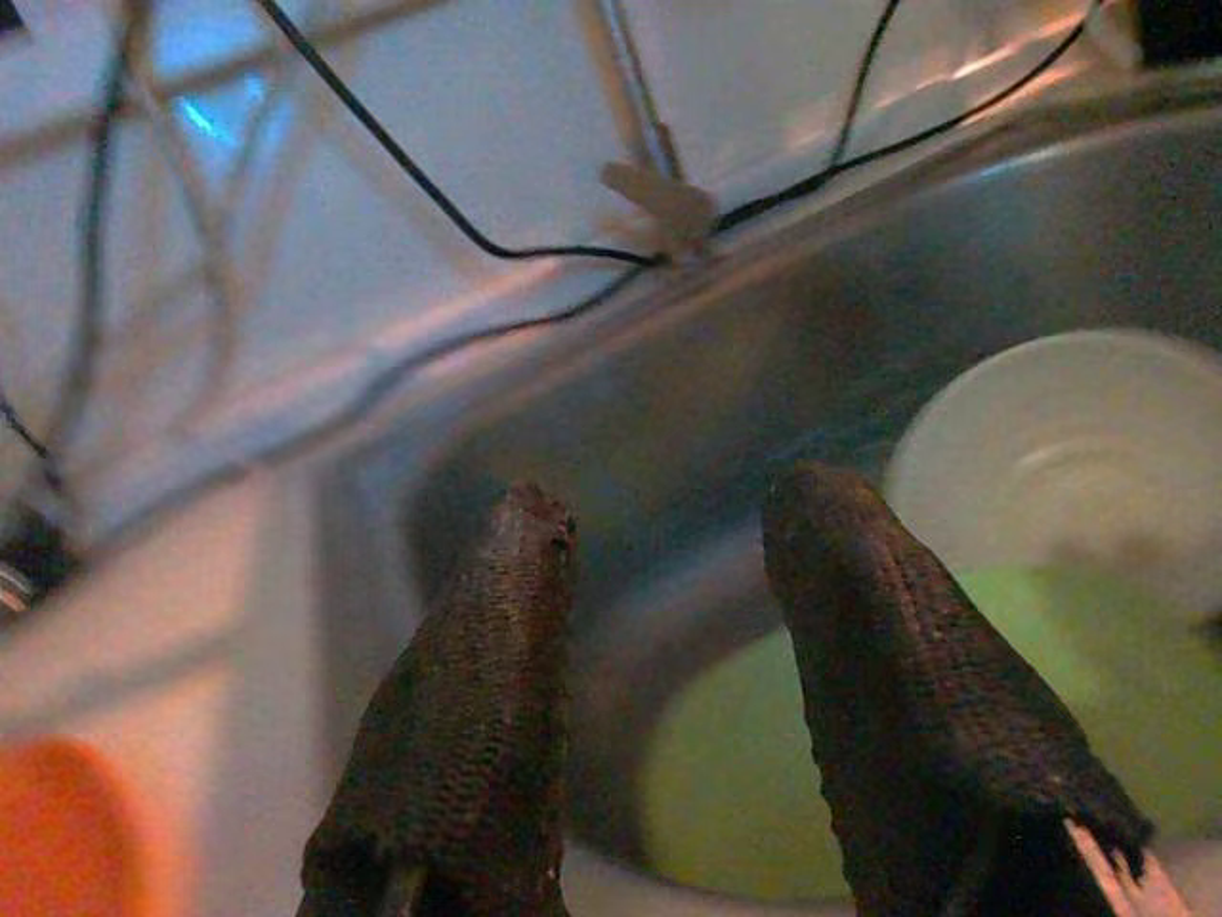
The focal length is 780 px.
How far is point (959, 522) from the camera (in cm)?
41.7
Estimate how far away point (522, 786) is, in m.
0.062
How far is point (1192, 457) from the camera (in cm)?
37.3
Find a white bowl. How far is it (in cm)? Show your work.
Position in the image: (1072, 449)
Edges: (1048, 564), (1097, 331)
Apparent size = sqrt((1097 - 1048)^2 + (564 - 331)^2) = 238 px
Physical size: about 12.3 cm
Distance from the camera = focal length * physical size / apparent size = 780 * 12.3 / 238 = 40.3 cm
